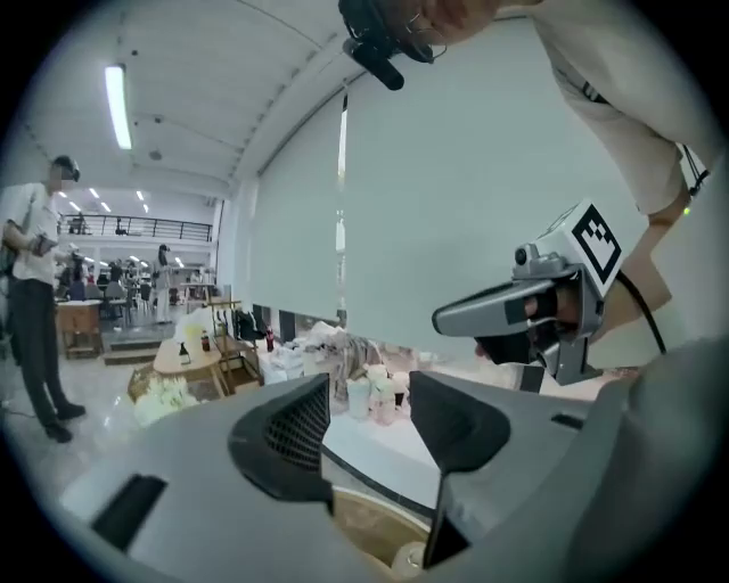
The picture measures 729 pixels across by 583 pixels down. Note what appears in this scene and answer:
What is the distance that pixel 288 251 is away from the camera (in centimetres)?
120.3

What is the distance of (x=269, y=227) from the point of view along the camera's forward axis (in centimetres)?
140.4

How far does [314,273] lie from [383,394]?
0.756m

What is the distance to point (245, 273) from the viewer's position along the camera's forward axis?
1.888 metres

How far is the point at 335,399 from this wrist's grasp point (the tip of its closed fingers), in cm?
69.5

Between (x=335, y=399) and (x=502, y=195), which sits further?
(x=335, y=399)

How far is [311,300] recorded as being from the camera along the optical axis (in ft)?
3.460

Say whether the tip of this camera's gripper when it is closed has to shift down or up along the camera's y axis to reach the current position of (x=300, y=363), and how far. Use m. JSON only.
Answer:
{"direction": "down", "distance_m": 0.341}

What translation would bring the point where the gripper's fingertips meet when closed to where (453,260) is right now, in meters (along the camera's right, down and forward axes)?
(0.305, -0.159, 0.460)

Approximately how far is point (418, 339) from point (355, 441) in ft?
1.600

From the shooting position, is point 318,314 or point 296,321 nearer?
point 318,314

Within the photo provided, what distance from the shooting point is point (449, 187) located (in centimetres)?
55.4

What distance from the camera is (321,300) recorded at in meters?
0.995

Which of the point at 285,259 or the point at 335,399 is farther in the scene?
the point at 285,259

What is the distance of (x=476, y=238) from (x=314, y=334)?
846 mm

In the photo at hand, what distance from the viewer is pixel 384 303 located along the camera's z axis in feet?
2.472

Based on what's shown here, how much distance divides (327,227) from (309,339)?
2.058 ft

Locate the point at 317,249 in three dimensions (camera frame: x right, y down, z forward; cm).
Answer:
(-29.3, -24.0, 99.7)

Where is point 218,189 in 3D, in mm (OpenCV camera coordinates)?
(-2640, -1795, 2247)

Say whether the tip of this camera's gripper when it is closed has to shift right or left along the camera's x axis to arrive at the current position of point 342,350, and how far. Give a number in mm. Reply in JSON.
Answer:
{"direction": "left", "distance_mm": 113}

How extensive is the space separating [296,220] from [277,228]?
31.2 cm

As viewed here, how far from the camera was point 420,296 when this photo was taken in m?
0.651

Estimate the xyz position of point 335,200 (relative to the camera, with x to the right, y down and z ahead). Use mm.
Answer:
(-170, -496, 888)

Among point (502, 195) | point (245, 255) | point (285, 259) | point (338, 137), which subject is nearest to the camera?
point (502, 195)

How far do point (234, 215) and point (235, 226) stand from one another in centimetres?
15.1

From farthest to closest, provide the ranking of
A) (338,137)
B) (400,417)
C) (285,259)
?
(285,259)
(338,137)
(400,417)

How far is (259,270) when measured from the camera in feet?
5.195
